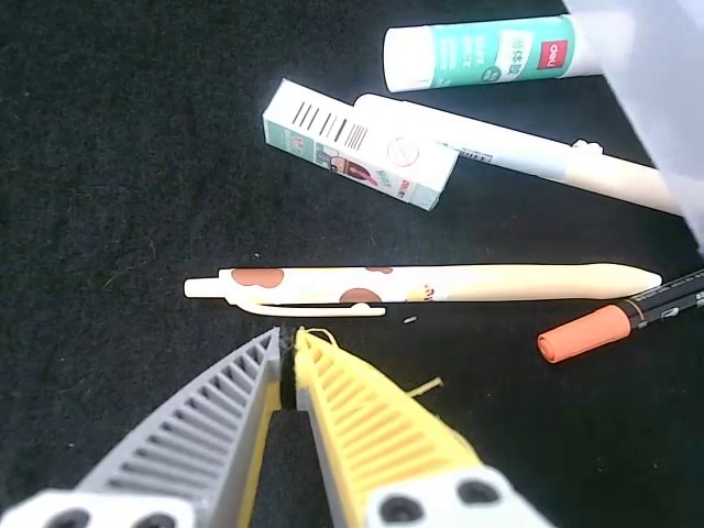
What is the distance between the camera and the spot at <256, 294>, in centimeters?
15.1
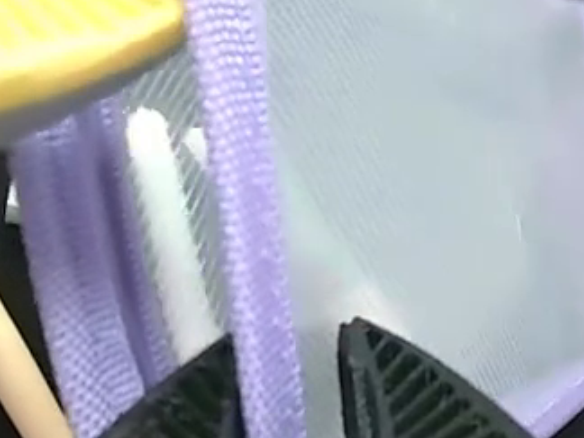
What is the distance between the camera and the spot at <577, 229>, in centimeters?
29.0
